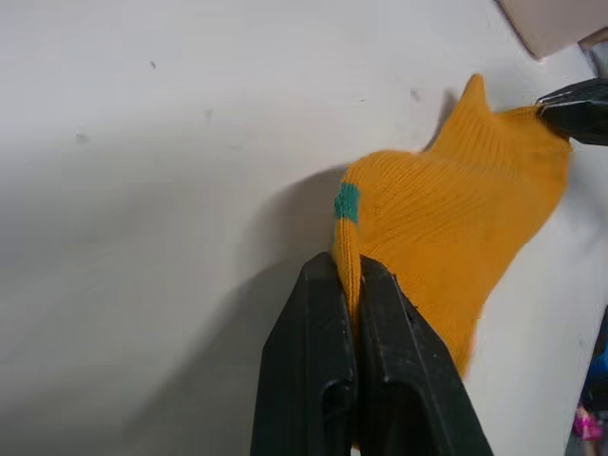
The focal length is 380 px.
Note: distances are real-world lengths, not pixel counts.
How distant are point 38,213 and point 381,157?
3.69 inches

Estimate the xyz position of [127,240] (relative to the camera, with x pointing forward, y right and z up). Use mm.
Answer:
(82, -39, -3)

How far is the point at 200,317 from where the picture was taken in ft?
0.280

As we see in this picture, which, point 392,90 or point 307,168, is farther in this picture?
point 392,90

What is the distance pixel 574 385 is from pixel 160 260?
0.194 m

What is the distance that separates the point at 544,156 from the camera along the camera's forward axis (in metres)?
0.200

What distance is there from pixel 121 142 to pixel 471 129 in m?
0.150

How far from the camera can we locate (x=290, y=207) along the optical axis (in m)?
0.109

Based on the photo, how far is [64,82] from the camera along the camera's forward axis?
0.276ft

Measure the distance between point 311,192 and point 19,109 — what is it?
0.239 feet

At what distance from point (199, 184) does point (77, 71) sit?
38mm

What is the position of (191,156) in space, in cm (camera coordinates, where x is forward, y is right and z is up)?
(9.7, -2.9, 1.8)

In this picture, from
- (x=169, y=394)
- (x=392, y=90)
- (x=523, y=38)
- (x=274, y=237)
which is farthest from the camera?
(x=523, y=38)

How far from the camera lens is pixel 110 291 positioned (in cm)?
7.7

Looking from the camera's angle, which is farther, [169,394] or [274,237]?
[274,237]

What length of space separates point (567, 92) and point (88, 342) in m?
0.255

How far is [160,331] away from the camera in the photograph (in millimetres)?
80

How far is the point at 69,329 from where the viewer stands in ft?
0.235

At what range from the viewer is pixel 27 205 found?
7.3 cm

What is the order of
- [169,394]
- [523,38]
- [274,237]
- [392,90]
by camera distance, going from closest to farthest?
[169,394] < [274,237] < [392,90] < [523,38]

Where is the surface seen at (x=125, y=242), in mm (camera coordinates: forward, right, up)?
(82, -39, -4)

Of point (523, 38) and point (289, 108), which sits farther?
point (523, 38)

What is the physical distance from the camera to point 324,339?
0.062 m
